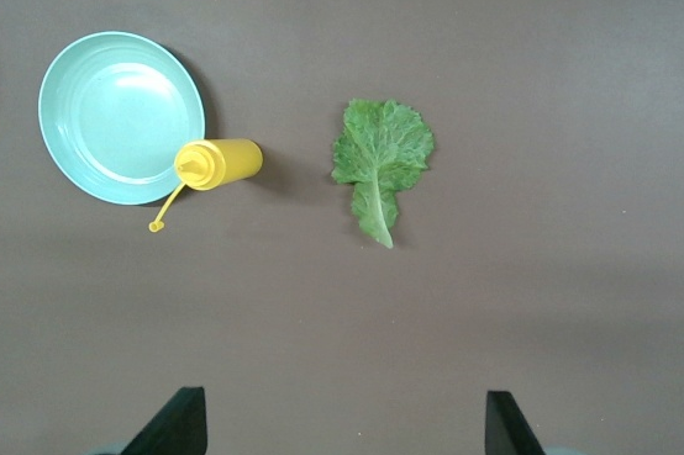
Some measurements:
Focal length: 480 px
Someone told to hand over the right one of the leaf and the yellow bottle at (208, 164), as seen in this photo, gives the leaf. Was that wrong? No.
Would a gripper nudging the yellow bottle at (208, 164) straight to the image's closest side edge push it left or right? Left.
